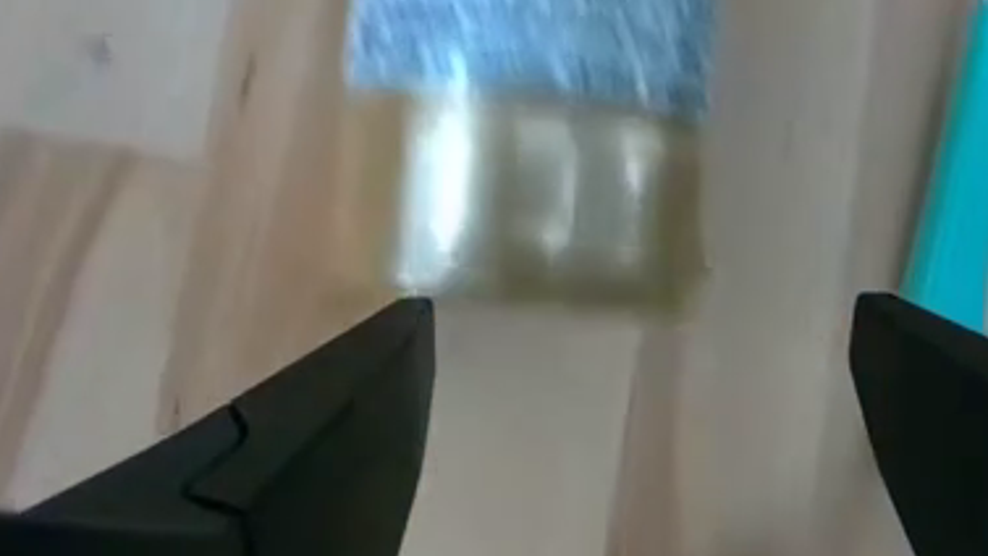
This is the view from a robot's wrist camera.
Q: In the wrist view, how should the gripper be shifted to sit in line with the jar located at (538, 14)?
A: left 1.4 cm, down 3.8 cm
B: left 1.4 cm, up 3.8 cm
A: B
